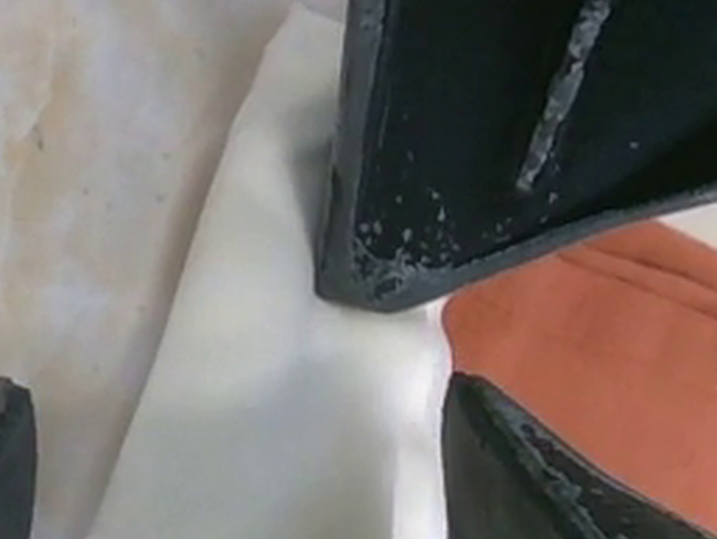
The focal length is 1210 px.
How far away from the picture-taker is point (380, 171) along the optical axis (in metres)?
0.150

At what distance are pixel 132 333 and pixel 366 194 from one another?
0.039 metres

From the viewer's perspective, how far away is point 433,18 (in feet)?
0.426

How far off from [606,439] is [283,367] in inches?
3.40

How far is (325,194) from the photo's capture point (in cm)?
16.9

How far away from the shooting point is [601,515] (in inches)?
4.03

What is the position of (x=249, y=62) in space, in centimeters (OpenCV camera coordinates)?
(-1.6, -3.0, 17.3)

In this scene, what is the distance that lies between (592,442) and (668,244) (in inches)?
1.71

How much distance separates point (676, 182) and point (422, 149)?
3.0 centimetres

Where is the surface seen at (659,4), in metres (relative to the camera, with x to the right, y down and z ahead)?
(0.031, -0.027, 0.125)

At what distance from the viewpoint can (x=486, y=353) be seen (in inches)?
8.05

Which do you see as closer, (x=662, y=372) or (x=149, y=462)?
(x=149, y=462)

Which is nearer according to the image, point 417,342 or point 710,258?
point 417,342

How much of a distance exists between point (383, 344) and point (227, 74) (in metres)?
0.044

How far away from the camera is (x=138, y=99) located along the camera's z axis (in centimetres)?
16.1

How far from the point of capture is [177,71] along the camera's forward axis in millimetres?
165

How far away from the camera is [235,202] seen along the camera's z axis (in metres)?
0.166

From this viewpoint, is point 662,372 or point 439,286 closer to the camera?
point 439,286

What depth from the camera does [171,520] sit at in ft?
0.534

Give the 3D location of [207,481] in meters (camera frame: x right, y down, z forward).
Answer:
(-0.021, 0.029, 0.164)
